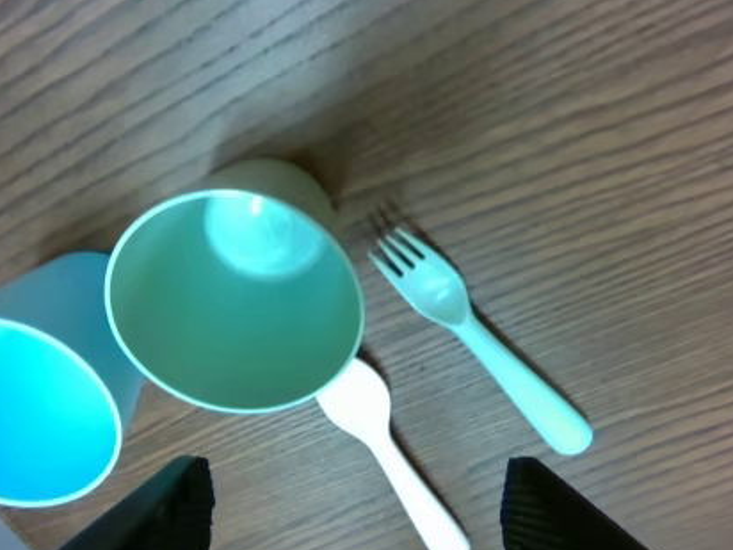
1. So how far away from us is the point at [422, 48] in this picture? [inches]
8.8 in
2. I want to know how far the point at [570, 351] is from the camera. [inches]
11.1 in
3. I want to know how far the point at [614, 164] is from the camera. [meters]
0.245 m
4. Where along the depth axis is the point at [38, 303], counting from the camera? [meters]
0.189 m
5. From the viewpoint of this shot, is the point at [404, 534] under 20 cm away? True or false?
false
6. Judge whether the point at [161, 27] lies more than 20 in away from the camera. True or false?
false
